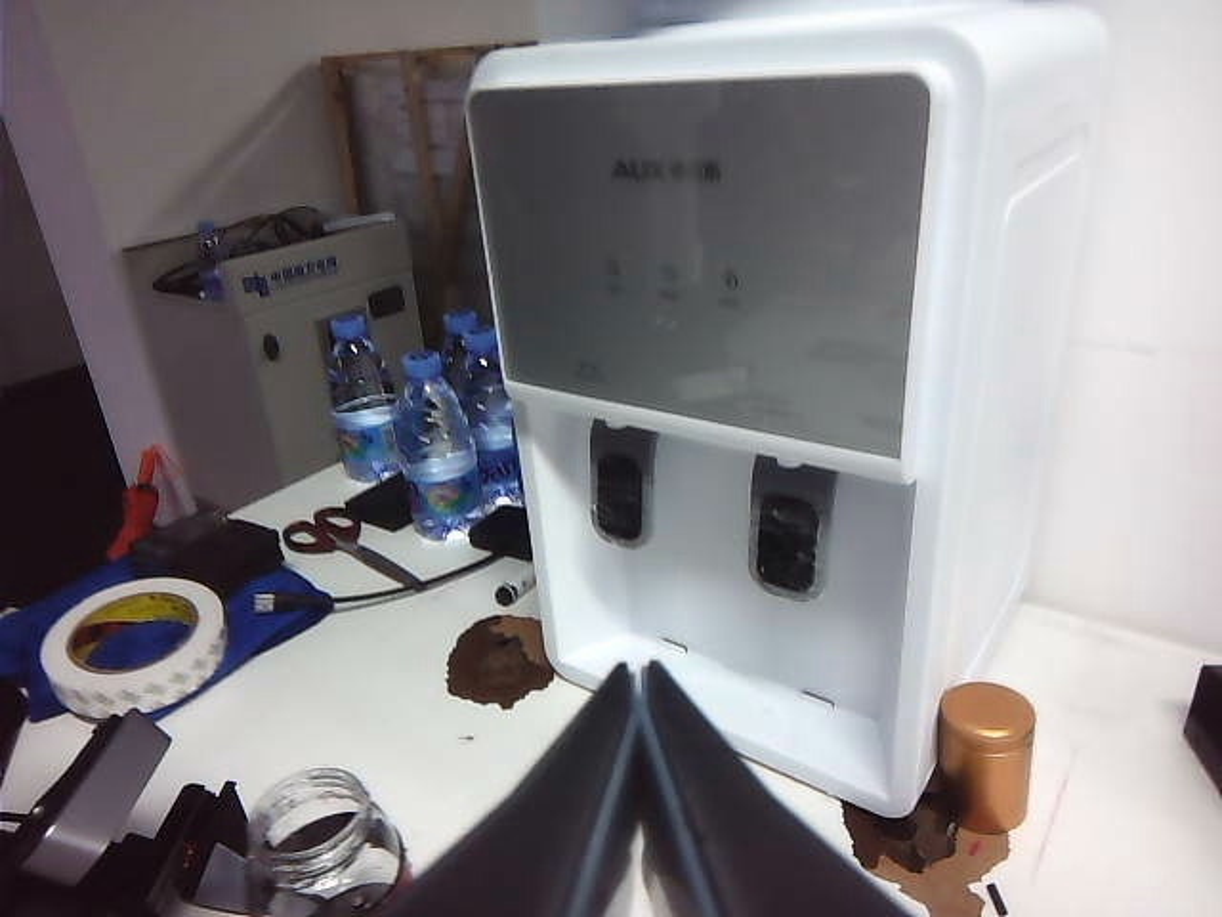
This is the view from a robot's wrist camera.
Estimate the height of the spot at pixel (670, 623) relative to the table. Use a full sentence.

Measured up from the table, the spot at pixel (670, 623) is at 41 mm.

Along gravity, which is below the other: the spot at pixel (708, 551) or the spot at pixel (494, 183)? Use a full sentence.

Of the spot at pixel (708, 551) and the spot at pixel (494, 183), the spot at pixel (708, 551) is lower.

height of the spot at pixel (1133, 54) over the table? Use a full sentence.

Relative to the table, the height of the spot at pixel (1133, 54) is 359 mm.

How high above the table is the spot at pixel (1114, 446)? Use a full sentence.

Relative to the table, the height of the spot at pixel (1114, 446) is 128 mm.

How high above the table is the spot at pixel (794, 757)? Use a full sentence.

Measured up from the table, the spot at pixel (794, 757) is at 18 mm.

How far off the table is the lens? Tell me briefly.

The lens's height over the table is 402 mm.

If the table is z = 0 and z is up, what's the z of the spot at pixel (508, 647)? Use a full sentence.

Measured up from the table, the spot at pixel (508, 647) is at 0 mm.

